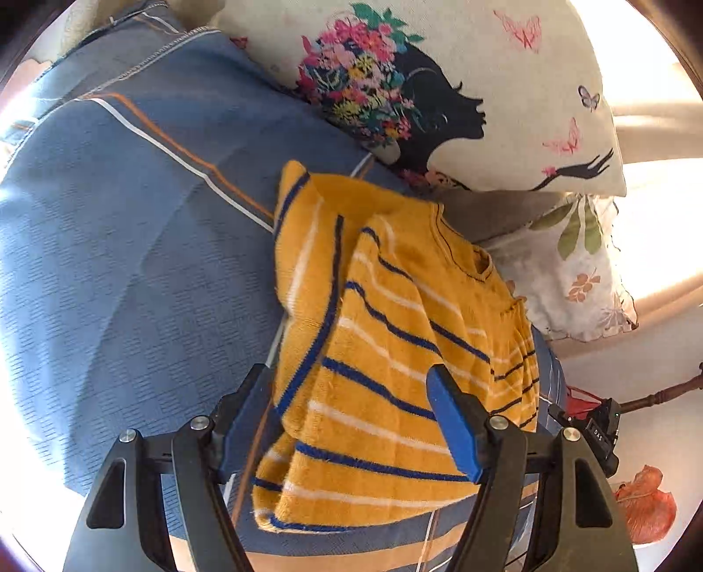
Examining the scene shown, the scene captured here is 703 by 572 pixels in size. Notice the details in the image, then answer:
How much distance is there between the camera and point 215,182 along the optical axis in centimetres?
14.1

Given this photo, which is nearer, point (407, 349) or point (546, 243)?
point (407, 349)

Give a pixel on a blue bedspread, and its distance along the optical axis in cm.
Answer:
[132, 285], 10.2 cm

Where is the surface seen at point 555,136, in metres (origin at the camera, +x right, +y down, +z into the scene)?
(0.168, -0.130, 0.143)

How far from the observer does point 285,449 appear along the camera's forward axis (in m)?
0.122

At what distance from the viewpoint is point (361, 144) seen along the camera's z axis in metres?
0.244

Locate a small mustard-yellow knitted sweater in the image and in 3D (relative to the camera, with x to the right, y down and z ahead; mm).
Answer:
(396, 352), at (27, 34, 156)

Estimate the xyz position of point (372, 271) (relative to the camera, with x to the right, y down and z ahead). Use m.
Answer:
(0.013, -0.014, 0.157)

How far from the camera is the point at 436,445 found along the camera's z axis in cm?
16.3

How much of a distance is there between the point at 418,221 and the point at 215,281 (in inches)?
7.45

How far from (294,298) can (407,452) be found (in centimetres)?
11.7

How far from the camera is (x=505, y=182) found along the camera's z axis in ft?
0.756

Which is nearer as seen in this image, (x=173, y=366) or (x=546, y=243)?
(x=173, y=366)

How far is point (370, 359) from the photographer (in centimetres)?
13.7

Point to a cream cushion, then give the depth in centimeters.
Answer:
[505, 87], 12.5 centimeters

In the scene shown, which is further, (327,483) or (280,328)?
(280,328)

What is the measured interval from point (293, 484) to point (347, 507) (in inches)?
1.49

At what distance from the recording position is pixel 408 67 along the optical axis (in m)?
0.138

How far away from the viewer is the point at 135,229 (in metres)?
0.107
